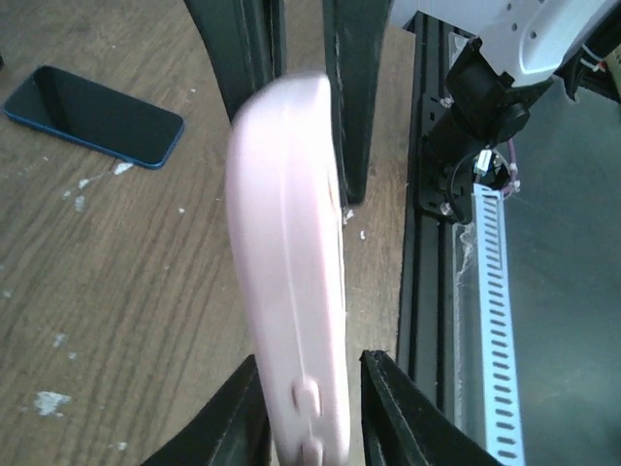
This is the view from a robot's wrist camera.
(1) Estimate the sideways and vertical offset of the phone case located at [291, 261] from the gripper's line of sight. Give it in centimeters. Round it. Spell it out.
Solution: Left by zero centimetres; up by five centimetres.
